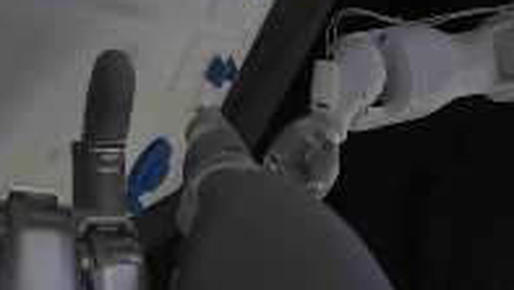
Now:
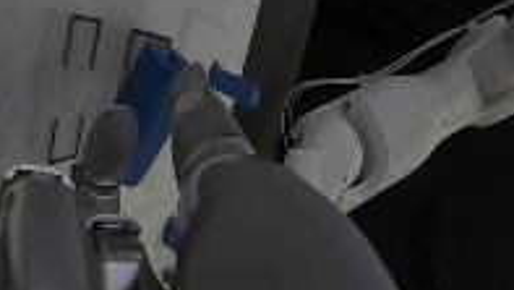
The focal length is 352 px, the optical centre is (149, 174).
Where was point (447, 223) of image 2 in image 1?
[438, 203]
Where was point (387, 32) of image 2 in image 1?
[418, 8]
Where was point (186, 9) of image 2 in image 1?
out of view
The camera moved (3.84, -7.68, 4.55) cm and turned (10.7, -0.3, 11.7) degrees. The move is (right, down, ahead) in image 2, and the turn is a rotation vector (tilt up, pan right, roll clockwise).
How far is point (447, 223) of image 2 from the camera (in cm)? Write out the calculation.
In image 1: (438, 203)
Lens distortion: too large to triangulate
Depth ≈ 94.2 cm
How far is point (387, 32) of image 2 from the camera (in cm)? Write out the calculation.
In image 1: (418, 8)
Lens distortion: too large to triangulate
Depth ≈ 108.2 cm
